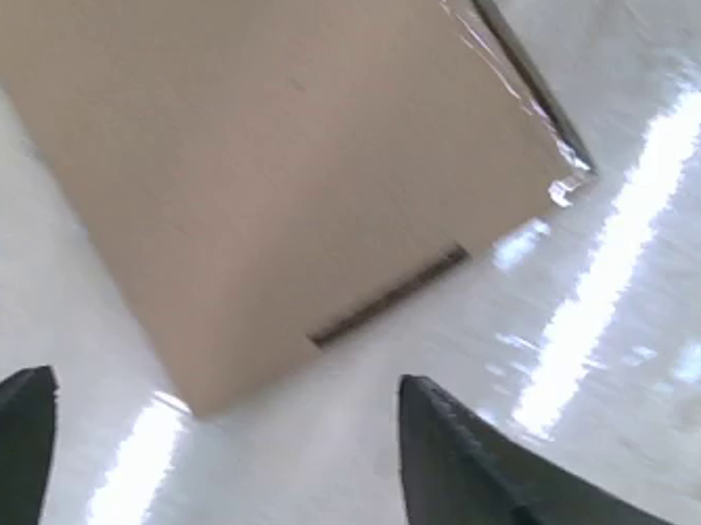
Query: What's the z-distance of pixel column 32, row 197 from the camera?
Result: 26.2 centimeters
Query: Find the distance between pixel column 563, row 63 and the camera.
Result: 26.8 centimeters
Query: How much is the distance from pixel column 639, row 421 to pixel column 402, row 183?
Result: 10.7 centimeters
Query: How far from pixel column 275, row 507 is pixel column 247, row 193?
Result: 10.0 centimeters
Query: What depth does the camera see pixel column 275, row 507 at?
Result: 25.6 centimeters
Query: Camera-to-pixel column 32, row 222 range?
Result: 26.1 centimeters
